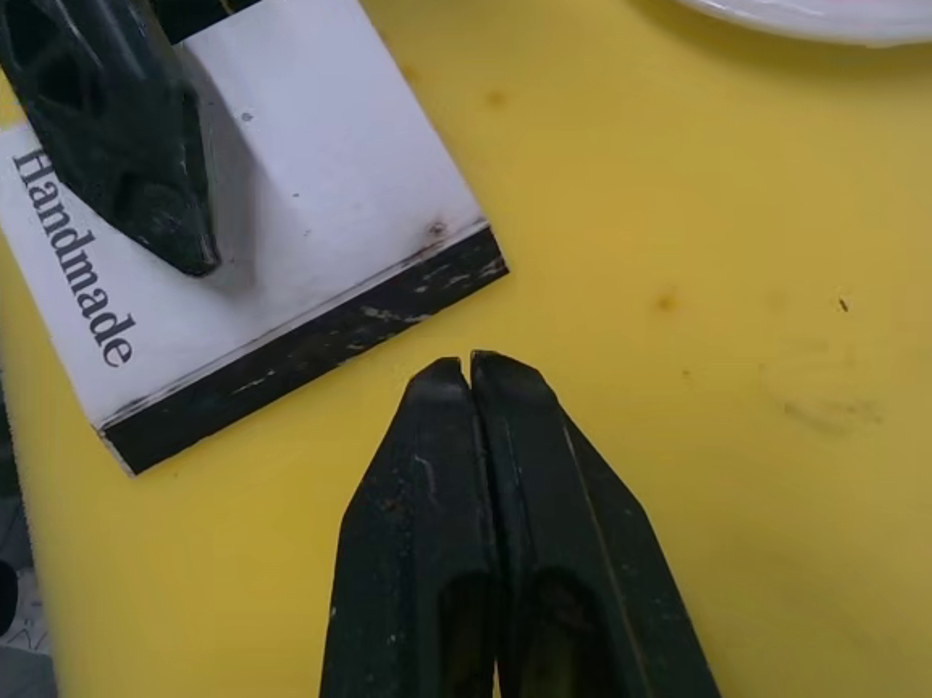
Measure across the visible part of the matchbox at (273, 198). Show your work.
Actual size: about 8.2 cm
Endpoints: (41, 316), (428, 121)
Size in the image = sqrt((428 - 41)^2 + (316 - 121)^2) = 433 px
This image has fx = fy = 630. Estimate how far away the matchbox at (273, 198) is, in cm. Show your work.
Depth = focal length * actual size / size in the image = 630 * 8.2 / 433 = 11.9 cm
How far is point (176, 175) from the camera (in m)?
0.10
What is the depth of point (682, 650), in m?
0.05
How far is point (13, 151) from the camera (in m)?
0.12
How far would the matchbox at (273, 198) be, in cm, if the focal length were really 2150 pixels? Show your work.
Depth = focal length * actual size / size in the image = 2150 * 8.2 / 433 = 40.7 cm
